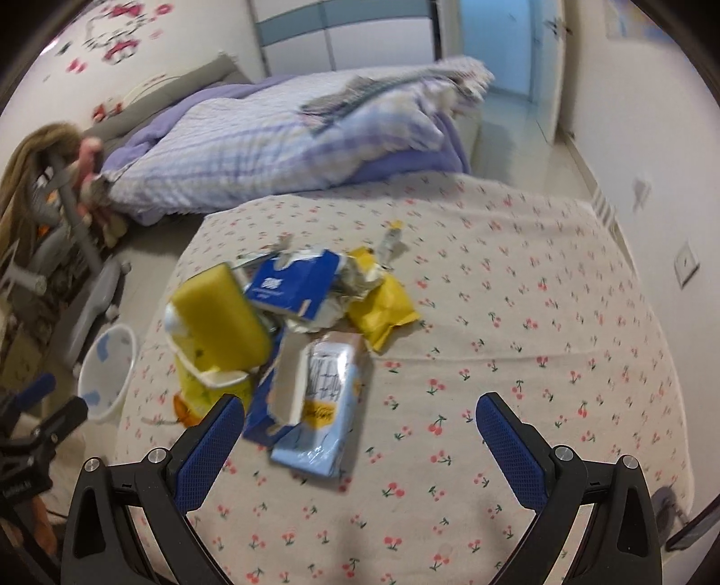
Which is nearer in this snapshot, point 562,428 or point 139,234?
point 562,428

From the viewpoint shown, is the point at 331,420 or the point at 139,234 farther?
the point at 139,234

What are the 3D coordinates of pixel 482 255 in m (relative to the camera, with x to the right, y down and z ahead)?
(0.149, -0.076, 0.316)

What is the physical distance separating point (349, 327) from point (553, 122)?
2083mm

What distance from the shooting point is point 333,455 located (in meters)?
0.180

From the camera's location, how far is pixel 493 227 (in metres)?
0.339

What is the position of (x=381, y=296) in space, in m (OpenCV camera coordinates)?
(0.019, -0.020, 0.271)

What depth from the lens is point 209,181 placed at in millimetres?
559

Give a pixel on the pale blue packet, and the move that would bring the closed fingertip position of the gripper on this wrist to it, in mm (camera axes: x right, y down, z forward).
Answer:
(324, 405), offset (-30, 31, 73)

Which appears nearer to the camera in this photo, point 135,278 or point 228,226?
point 228,226

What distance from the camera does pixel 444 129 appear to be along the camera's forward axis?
349 mm

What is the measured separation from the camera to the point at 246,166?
0.498 m

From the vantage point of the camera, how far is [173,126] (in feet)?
3.080

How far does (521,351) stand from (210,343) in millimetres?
285

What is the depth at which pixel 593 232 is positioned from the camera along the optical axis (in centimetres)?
31.1

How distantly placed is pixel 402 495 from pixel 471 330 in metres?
0.166

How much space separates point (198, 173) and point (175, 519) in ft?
2.544

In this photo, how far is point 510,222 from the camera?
33.7 centimetres
